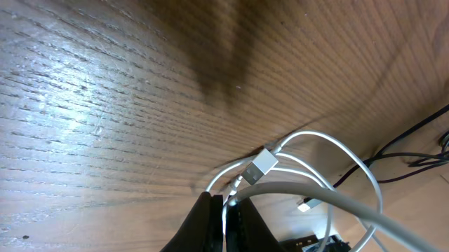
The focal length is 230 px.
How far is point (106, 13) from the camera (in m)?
0.066
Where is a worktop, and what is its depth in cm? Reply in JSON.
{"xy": [106, 84], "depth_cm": 8.2}
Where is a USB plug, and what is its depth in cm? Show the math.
Position in the image: (263, 166)
Opposite edges: (246, 180), (271, 154)
Size in pixels = sqrt((271 - 246)^2 + (180 - 154)^2) = 36 px
Real size ≈ 2.6 cm
Distance = focal length * real size / size in pixels = 230 * 2.6 / 36 = 16.6 cm
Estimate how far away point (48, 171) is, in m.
0.101
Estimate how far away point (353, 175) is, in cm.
31.5
